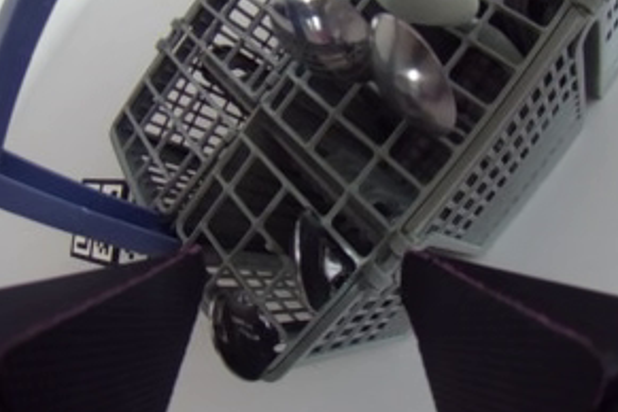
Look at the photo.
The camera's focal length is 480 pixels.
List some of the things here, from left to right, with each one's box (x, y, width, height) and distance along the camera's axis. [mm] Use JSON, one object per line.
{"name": "metal spoon", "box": [293, 212, 66, 100], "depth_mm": 138}
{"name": "metal spoon", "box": [372, 13, 85, 123], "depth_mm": 111}

